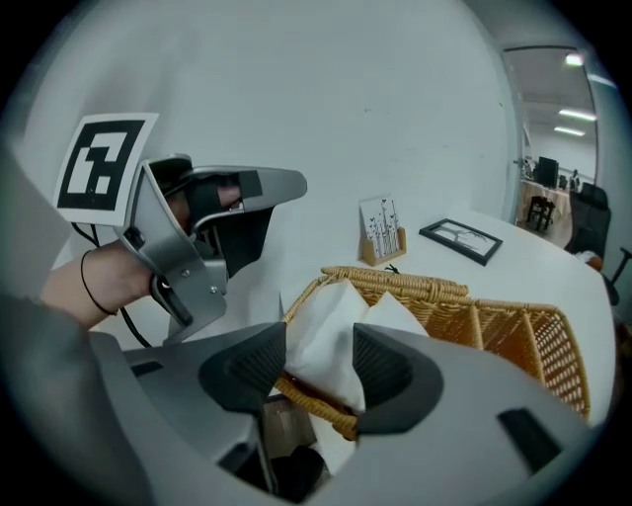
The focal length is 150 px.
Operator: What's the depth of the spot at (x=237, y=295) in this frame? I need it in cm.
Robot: About 28.1 cm
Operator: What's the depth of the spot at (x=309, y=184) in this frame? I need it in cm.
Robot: About 24.2 cm
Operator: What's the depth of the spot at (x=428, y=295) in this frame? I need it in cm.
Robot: About 12.6 cm
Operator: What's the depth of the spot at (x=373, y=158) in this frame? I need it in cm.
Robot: About 25.4 cm
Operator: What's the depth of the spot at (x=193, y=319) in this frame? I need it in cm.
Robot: About 8.5 cm
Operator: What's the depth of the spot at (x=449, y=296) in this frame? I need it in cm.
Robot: About 11.7 cm
